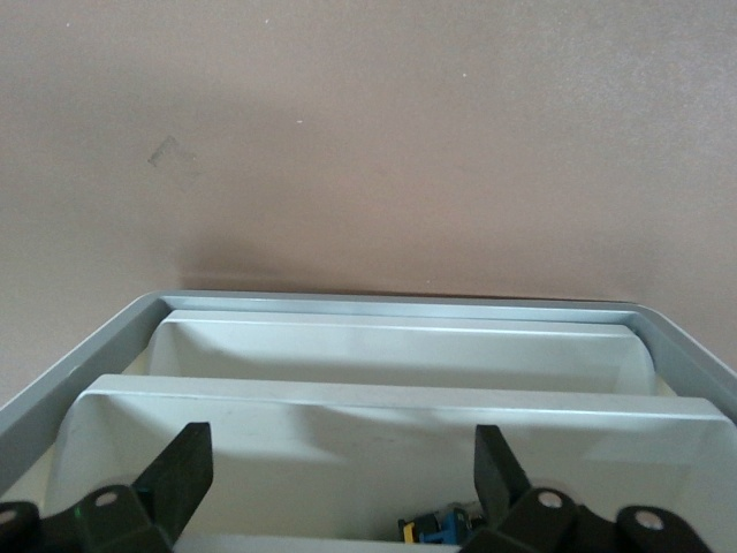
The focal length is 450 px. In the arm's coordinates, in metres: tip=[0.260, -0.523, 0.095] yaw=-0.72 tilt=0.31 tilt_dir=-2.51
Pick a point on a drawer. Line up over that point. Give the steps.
Drawer: pixel (392, 444)
Going straight down, the gripper lands at: (347, 428)
Gap right in the image: about 0.017 m
Gap up in the image: about -0.008 m
Image right, in the arm's axes = (cos(yaw), sin(yaw)) = (cos(-0.72), sin(-0.72)) = (0.752, -0.659)
Image up, in the arm's axes = (-sin(yaw), cos(yaw)) = (0.659, 0.752)
Move = gap right * image right + gap up * image up = 0.017 * (0.752, -0.659) + (-0.008) * (0.659, 0.752) = (0.008, -0.017) m
Goal = tip + move = (0.260, -0.523) + (0.008, -0.017) = (0.268, -0.540) m
Distance to move = sqrt(0.008^2 + (-0.017)^2) = 0.019 m
Lined up before the move (within 0.02 m)? 0.019 < 0.02, so yes
